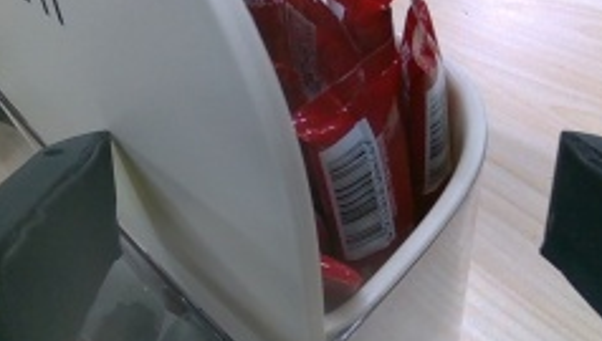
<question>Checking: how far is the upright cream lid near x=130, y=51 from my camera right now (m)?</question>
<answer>0.077</answer>
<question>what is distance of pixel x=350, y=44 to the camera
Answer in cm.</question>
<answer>10.7</answer>
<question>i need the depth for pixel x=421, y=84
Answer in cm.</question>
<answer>10.4</answer>
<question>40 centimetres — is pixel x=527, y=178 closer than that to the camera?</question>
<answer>Yes</answer>
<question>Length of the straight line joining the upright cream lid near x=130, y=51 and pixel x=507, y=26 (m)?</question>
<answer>0.315</answer>
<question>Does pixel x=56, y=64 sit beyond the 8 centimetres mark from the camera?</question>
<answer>Yes</answer>
